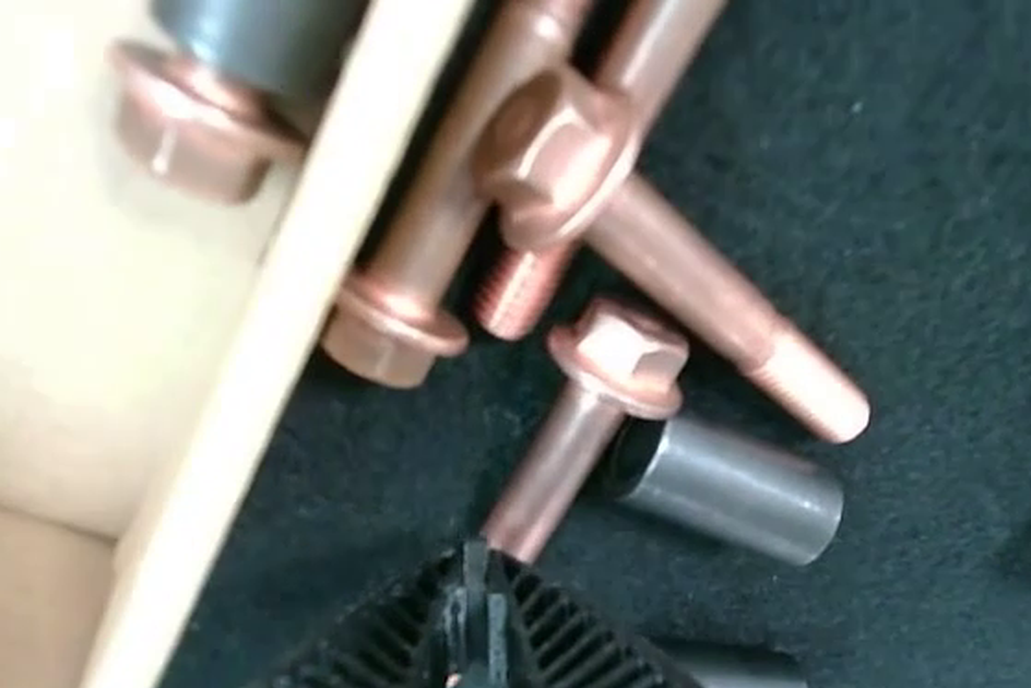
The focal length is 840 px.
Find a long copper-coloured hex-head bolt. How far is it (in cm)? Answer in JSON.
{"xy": [622, 360], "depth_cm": 13.1}
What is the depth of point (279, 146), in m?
0.101
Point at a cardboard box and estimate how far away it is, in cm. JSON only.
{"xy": [155, 314], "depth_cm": 12.1}
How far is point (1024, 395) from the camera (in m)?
0.161
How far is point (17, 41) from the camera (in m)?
0.102
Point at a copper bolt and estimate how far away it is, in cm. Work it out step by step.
Location: (196, 128)
Edges: (165, 179), (218, 76)
Span in the image = √((218 - 165)² + (179 - 76)²) = 116 px
Physical span ≈ 1.4 cm
Depth = focal length × physical span / span in the image = 840 × 1.4 / 116 = 10.1 cm
